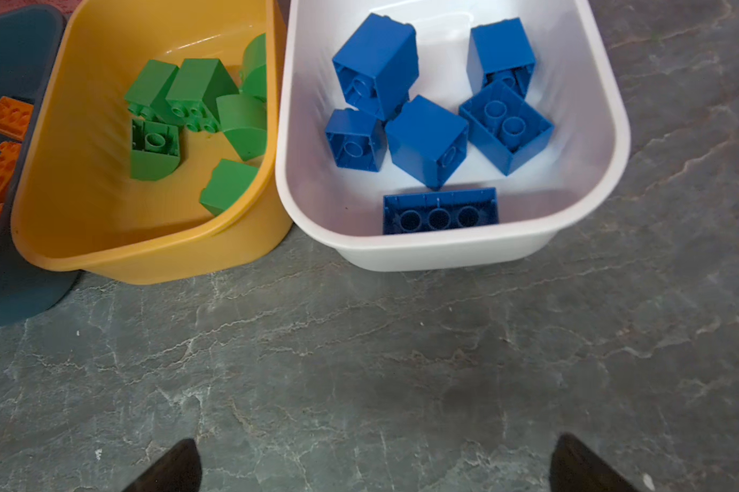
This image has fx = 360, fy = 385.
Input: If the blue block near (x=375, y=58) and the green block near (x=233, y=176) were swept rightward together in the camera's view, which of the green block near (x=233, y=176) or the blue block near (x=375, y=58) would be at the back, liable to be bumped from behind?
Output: The green block
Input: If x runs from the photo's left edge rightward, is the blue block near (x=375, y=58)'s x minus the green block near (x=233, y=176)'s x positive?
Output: Yes
